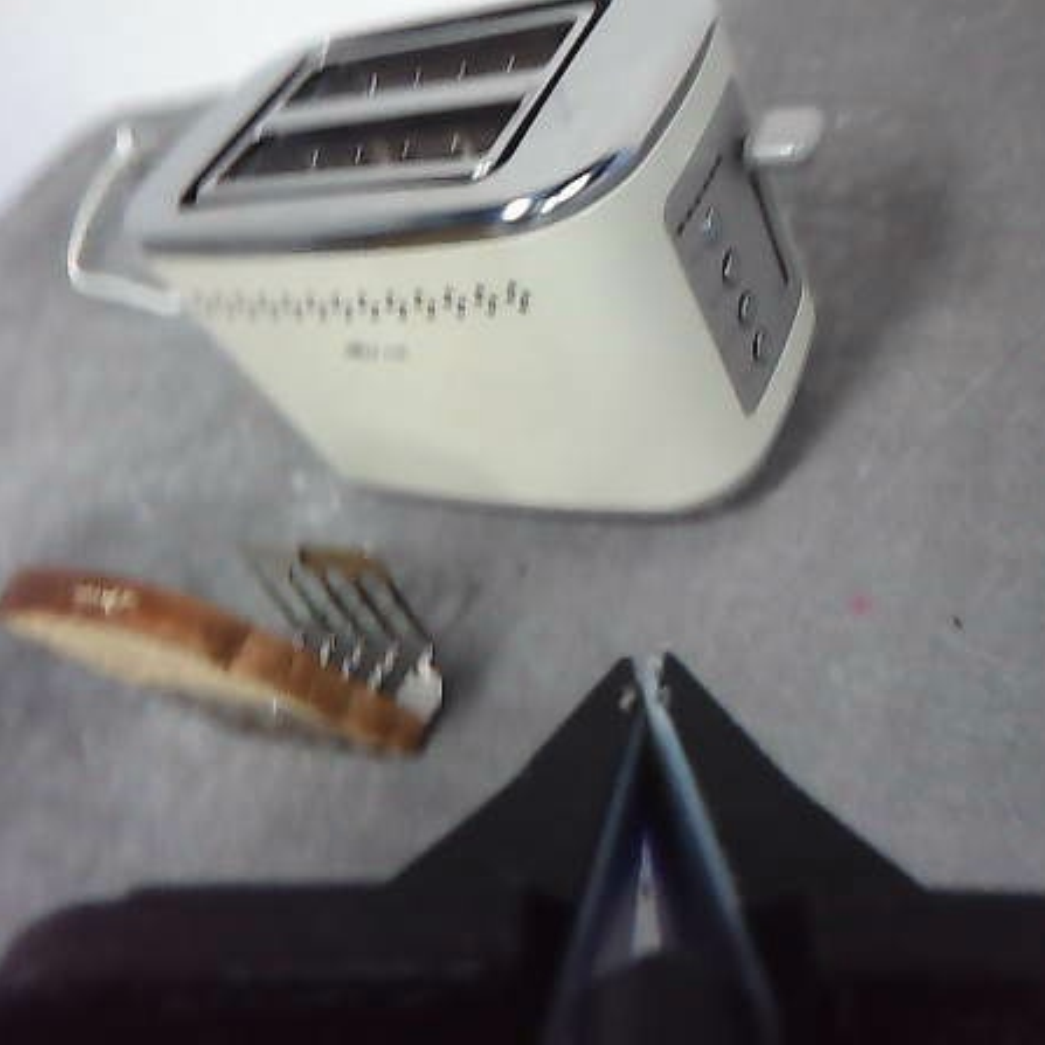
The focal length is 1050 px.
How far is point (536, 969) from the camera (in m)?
0.064
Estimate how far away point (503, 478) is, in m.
0.472
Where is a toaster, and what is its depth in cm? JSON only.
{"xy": [485, 244], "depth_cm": 34.7}
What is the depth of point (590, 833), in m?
0.086
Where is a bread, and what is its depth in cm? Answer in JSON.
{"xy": [139, 634], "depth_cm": 34.7}
